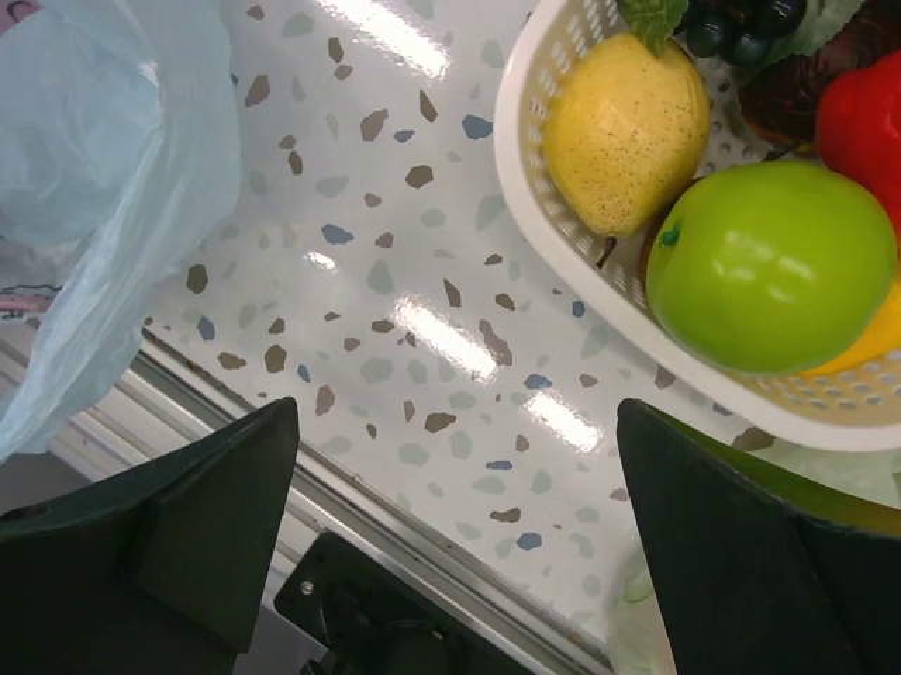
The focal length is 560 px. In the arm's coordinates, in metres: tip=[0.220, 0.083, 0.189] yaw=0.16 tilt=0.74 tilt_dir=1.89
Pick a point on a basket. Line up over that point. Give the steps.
Basket: at (846, 411)
Going straight down, the gripper lands at: (503, 330)
Offset right in the picture ≈ 0.154 m
Offset up in the picture ≈ -0.023 m
Picture right, in the arm's axes = (cos(yaw), sin(yaw)) = (cos(0.16), sin(0.16)) = (0.987, 0.159)
Picture up, in the arm's axes = (-sin(yaw), cos(yaw)) = (-0.159, 0.987)
Move = offset right * picture right + offset up * picture up = 0.154 * (0.987, 0.159) + (-0.023) * (-0.159, 0.987) = (0.156, 0.002) m
Goal = tip + move = (0.220, 0.083) + (0.156, 0.002) = (0.376, 0.085) m
Distance to move = sqrt(0.156^2 + 0.002^2) = 0.156 m
Lined up before the move (within 0.02 m)? 0.156 >= 0.02, so no
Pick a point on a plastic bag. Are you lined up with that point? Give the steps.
Plastic bag: at (133, 204)
Going straight down, the gripper lands at: (503, 330)
Offset right in the picture ≈ -0.112 m
Offset up in the picture ≈ 0.060 m
Picture right, in the arm's axes = (cos(yaw), sin(yaw)) = (cos(0.16), sin(0.16)) = (0.987, 0.159)
Picture up, in the arm's axes = (-sin(yaw), cos(yaw)) = (-0.159, 0.987)
Move = offset right * picture right + offset up * picture up = -0.112 * (0.987, 0.159) + 0.060 * (-0.159, 0.987) = (-0.120, 0.041) m
Goal = tip + move = (0.220, 0.083) + (-0.120, 0.041) = (0.100, 0.124) m
Distance to move = sqrt((-0.120)^2 + 0.041^2) = 0.127 m
Lined up (within 0.02 m)? 0.127 >= 0.02, so no
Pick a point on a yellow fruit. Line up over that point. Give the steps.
Yellow fruit: at (627, 127)
Going straight down, the gripper lands at: (503, 330)
Offset right in the picture ≈ 0.055 m
Offset up in the picture ≈ 0.094 m
Picture right, in the arm's axes = (cos(yaw), sin(yaw)) = (cos(0.16), sin(0.16)) = (0.987, 0.159)
Picture up, in the arm's axes = (-sin(yaw), cos(yaw)) = (-0.159, 0.987)
Move = offset right * picture right + offset up * picture up = 0.055 * (0.987, 0.159) + 0.094 * (-0.159, 0.987) = (0.039, 0.102) m
Goal = tip + move = (0.220, 0.083) + (0.039, 0.102) = (0.259, 0.185) m
Distance to move = sqrt(0.039^2 + 0.102^2) = 0.109 m
Lined up before the move (within 0.02 m)? 0.109 >= 0.02, so no
